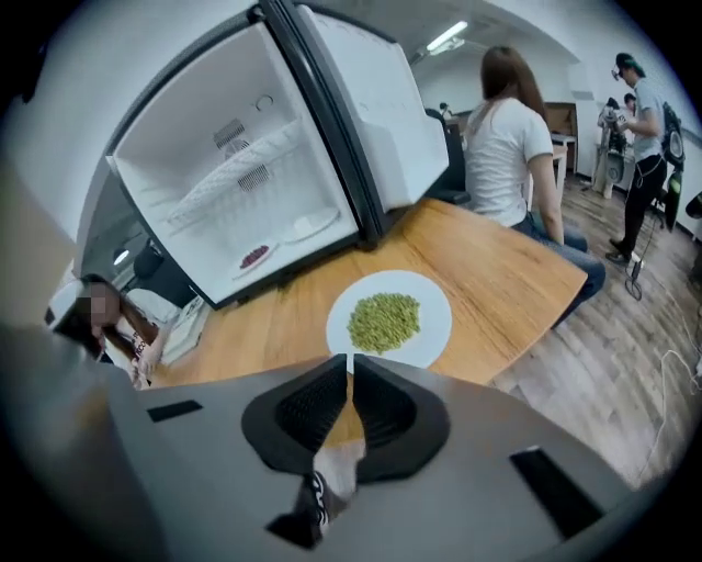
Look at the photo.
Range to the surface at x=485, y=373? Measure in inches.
4.4
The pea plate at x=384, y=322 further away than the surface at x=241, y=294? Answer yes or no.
no
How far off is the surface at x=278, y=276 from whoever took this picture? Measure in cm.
33.5
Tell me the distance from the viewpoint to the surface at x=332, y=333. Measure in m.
0.205
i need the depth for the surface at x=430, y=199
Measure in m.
0.412
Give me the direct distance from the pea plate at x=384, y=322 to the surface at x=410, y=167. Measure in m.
0.238
